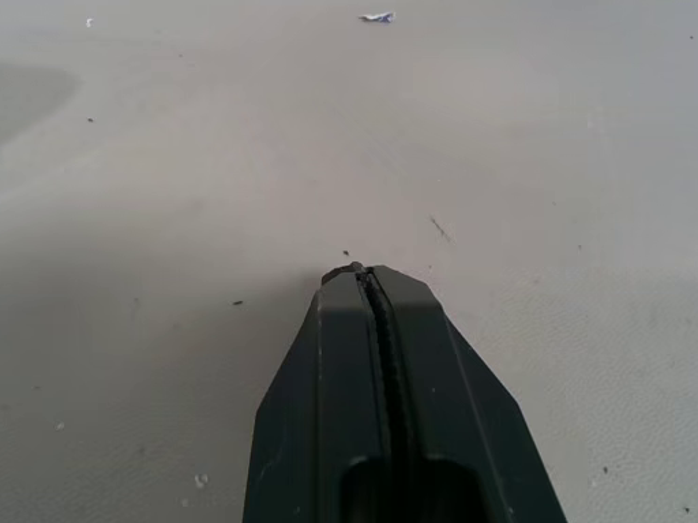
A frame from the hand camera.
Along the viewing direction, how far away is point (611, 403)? Somewhere near 10.5 cm.
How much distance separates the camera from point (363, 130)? Close to 15.6 cm.
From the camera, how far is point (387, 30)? 20.3 cm, roughly.
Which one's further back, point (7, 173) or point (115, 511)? I think point (7, 173).
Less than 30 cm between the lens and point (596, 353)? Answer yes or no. Yes.
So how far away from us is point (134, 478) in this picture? Around 9.0 cm.
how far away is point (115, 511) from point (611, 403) Best guess: 9.1 cm.
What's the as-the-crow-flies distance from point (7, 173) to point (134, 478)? Somewhere around 9.6 cm.
